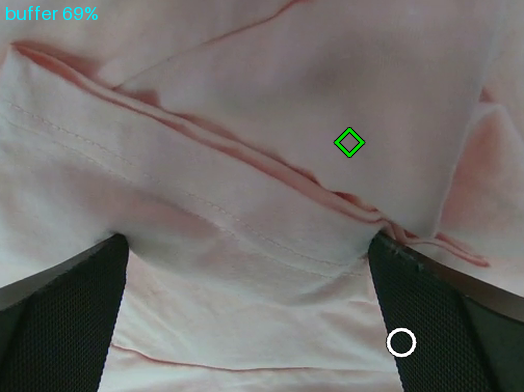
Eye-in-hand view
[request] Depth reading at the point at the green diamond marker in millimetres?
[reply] 130
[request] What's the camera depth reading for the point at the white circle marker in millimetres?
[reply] 123
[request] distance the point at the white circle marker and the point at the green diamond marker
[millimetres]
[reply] 64
